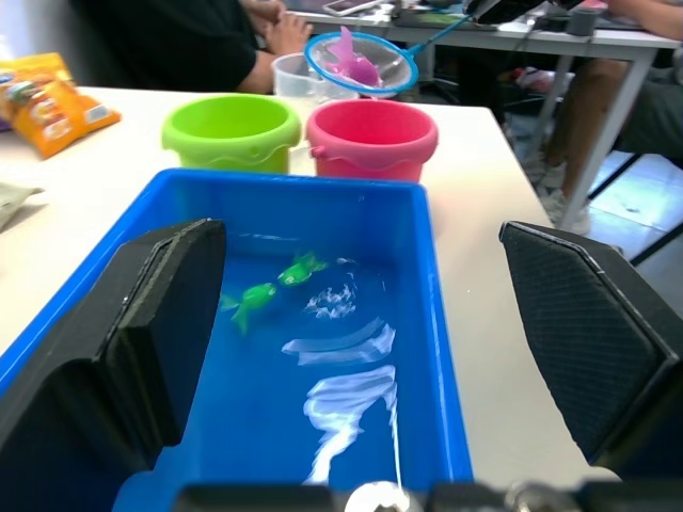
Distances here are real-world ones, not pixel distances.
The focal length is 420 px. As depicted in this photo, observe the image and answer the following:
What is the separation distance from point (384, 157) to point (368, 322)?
0.427ft

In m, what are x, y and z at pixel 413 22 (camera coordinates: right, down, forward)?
(0.189, -0.592, 1.049)

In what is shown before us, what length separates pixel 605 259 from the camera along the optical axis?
0.226ft

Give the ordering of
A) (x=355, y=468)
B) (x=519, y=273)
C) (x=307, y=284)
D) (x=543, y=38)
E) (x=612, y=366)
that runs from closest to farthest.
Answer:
(x=612, y=366) < (x=519, y=273) < (x=355, y=468) < (x=307, y=284) < (x=543, y=38)

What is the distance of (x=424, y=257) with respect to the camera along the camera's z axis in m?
0.233

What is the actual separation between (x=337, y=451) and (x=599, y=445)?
0.164 meters

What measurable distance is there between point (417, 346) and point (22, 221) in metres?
0.395

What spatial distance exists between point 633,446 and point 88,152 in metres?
0.596

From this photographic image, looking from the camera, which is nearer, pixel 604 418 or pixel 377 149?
pixel 604 418

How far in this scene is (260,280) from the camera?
0.307 meters

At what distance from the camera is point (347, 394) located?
0.772 ft

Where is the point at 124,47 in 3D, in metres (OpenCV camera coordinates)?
(-0.440, -0.427, 0.845)

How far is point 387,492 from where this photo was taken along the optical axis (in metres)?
0.047

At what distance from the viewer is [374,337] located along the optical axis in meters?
0.268

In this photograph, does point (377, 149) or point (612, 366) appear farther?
point (377, 149)

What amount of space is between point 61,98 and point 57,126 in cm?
3.8

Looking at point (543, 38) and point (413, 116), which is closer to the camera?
point (413, 116)

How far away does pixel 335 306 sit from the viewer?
11.36 inches

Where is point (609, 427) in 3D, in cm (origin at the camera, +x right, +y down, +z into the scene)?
(4.2, 2.7, 6.4)

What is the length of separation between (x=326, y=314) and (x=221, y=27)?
0.777 metres

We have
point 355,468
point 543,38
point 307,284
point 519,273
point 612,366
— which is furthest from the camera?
point 543,38

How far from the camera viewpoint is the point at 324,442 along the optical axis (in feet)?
0.699

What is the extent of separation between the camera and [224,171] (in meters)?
0.308
